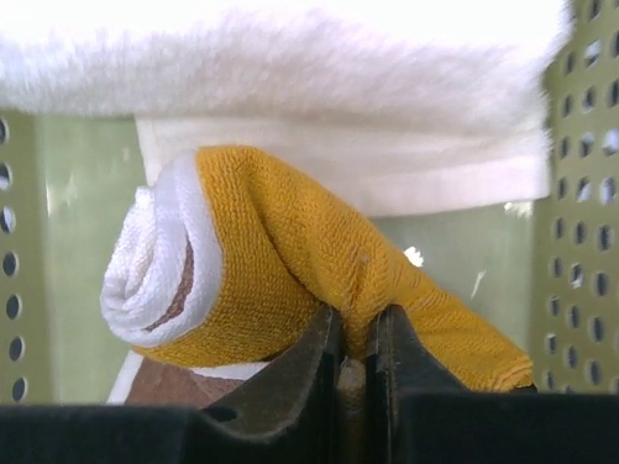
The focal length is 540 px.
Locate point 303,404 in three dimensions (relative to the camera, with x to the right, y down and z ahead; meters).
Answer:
(-0.001, 0.024, 0.075)

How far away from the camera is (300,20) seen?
157 millimetres

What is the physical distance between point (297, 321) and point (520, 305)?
4.30 inches

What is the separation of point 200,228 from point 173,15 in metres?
0.061

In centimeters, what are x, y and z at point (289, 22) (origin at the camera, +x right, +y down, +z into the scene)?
(-0.5, -6.0, 15.7)

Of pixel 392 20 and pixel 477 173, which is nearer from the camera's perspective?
pixel 392 20

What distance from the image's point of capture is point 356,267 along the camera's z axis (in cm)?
14.2

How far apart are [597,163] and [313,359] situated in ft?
0.407

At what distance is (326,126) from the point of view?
199 millimetres

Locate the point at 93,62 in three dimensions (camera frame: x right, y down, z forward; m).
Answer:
(-0.059, -0.047, 0.160)

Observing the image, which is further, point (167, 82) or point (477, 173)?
point (477, 173)

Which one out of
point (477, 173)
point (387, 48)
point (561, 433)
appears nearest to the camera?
point (561, 433)

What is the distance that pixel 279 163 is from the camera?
6.09 inches

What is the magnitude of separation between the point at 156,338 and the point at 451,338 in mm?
84

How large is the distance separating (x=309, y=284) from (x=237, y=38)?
74 mm

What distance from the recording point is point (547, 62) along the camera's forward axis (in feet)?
0.519

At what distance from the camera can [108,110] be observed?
0.603 feet

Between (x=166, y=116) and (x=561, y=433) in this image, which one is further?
(x=166, y=116)

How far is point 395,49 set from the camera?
0.160m

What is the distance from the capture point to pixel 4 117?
190mm

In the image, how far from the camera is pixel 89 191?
0.215 m

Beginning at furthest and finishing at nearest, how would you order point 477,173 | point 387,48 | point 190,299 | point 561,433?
point 477,173 → point 387,48 → point 190,299 → point 561,433

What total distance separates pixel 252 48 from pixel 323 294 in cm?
7.5
